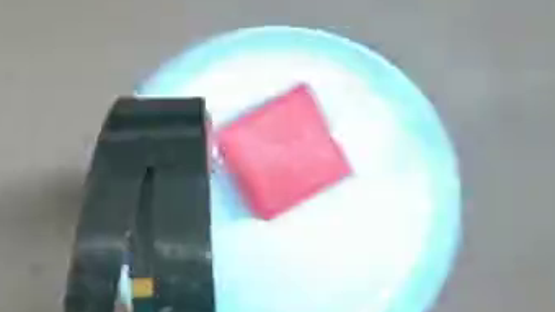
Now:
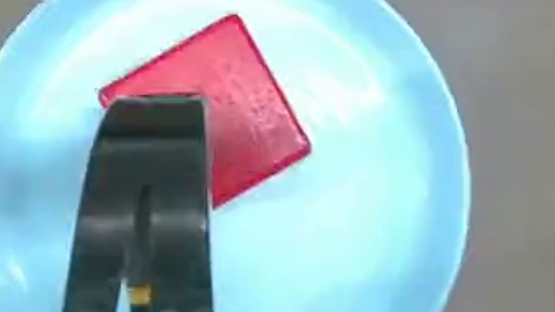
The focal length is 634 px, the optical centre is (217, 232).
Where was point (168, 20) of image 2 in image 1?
[247, 82]
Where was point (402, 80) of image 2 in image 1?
[411, 126]
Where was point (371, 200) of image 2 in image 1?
[388, 210]
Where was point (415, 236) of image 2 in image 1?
[420, 236]
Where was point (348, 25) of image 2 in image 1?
[373, 87]
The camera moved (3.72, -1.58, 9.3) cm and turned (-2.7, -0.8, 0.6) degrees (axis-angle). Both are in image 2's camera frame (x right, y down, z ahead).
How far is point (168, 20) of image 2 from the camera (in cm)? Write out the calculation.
In image 1: (247, 82)
Lens distortion: small
Corrected for the turn = (247, 82) rotated by (2.7, 0.8, -0.6) degrees = (255, 50)
Shift in x = 255 - 168 = 87 px
Pixels from centre = 255 - 217 = 38 px
Depth = (focal length * move right - pixels from centre * move ahead) / shift = (634 * 3.72 - 38 * 9.3) / 87 = (2358.48 - 353.4) / 87 = 2005.08 / 87 = 23.0 cm
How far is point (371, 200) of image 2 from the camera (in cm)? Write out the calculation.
In image 1: (388, 210)
Lens distortion: small
Corrected for the turn = (388, 210) rotated by (2.7, 0.8, -0.6) degrees = (398, 178)
Shift in x = 398 - 371 = 27 px
Pixels from centre = 398 - 217 = 181 px
Depth = (focal length * move right - pixels from centre * move ahead) / shift = (634 * 3.72 - 181 * 9.3) / 27 = (2358.48 - 1683.3) / 27 = 675.18 / 27 = 25.0 cm
